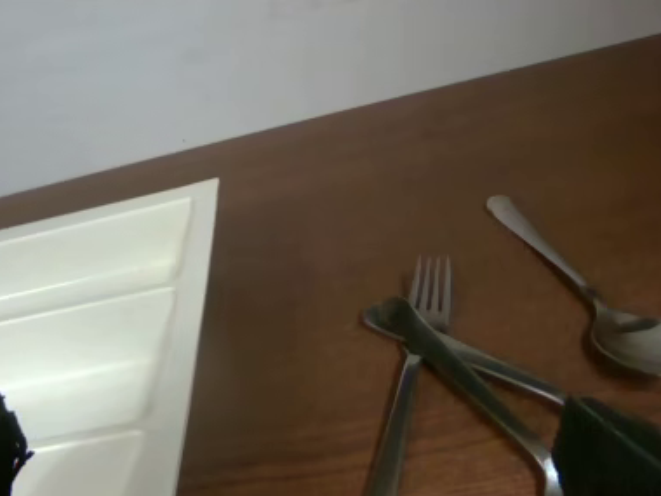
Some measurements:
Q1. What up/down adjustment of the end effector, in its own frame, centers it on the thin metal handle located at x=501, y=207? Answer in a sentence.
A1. The up/down offset of the thin metal handle located at x=501, y=207 from the tool axis, in the tool frame, is 3.5 inches down.

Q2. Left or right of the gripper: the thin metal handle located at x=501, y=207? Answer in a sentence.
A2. I'm going with right.

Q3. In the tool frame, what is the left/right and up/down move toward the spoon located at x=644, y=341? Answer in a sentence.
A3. The alignment correction needed for the spoon located at x=644, y=341 in the end effector's frame is 7.0 inches to the right and 3.9 inches down.

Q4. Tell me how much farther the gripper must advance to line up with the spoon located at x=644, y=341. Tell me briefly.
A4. 6.1 inches or so.

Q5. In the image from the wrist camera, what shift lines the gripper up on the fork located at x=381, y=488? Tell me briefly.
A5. 1.7 inches to the right and 5.7 inches down, roughly.

